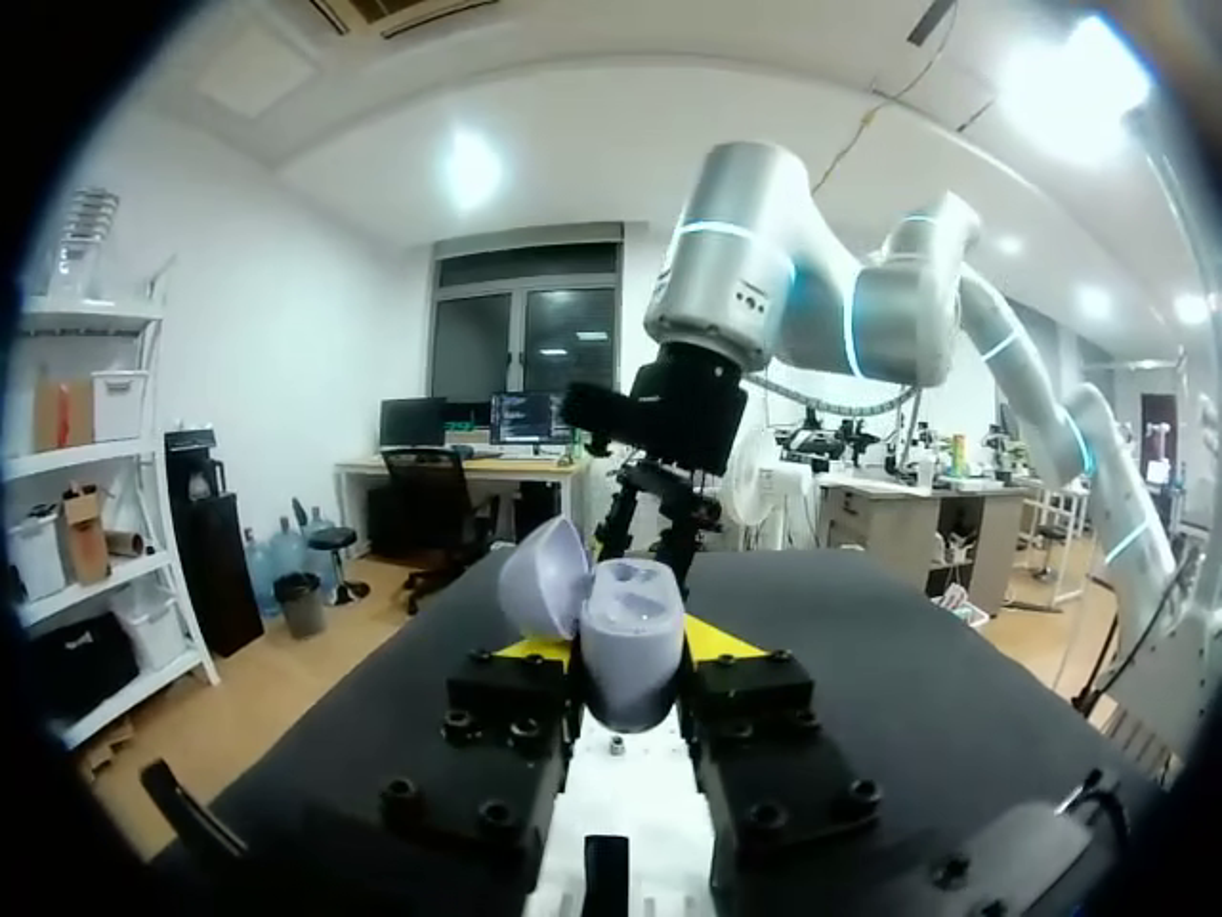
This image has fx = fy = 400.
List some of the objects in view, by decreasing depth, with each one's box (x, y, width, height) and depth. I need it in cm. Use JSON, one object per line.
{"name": "computer monitor", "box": [445, 399, 46, 31], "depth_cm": 305.6}
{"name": "computer monitor", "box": [378, 397, 67, 52], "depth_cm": 249.8}
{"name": "computer monitor", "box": [489, 392, 82, 53], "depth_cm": 241.2}
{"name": "black stool", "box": [307, 527, 63, 79], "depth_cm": 174.9}
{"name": "black office chair", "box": [382, 447, 116, 168], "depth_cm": 174.4}
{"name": "black trash can", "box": [273, 573, 54, 67], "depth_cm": 131.8}
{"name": "white electric fan", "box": [718, 424, 95, 126], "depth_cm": 120.2}

